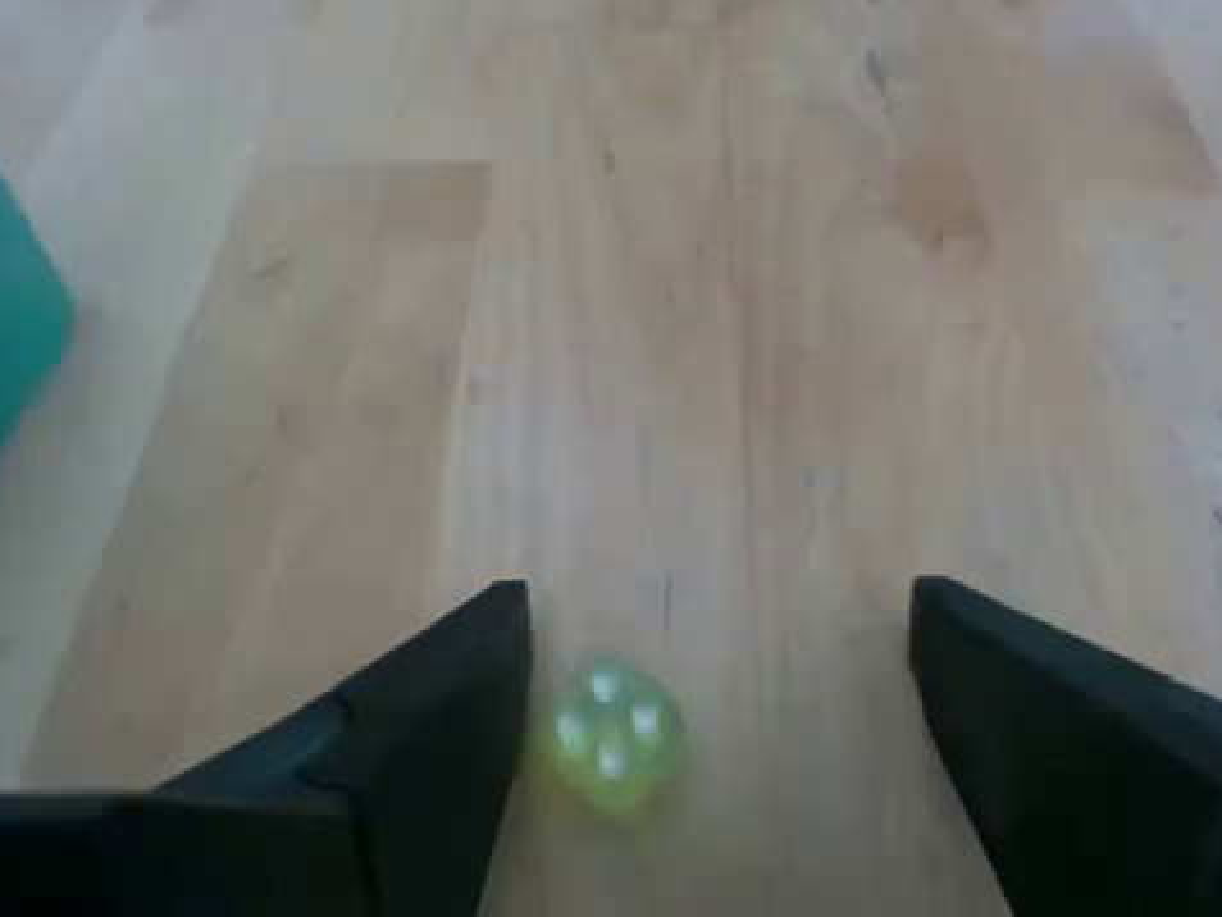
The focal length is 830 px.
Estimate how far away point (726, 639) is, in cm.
11.0
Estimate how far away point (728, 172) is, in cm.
15.9
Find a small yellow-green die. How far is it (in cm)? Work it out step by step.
Position in the image: (618, 738)
Endpoints: (574, 796), (652, 679)
Apparent size = √((652 − 574)² + (796 − 679)²) = 141 px
Physical size ≈ 1.6 cm
Depth = focal length × physical size ÷ apparent size = 830 × 1.6 ÷ 141 = 9.4 cm
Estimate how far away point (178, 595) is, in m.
0.115
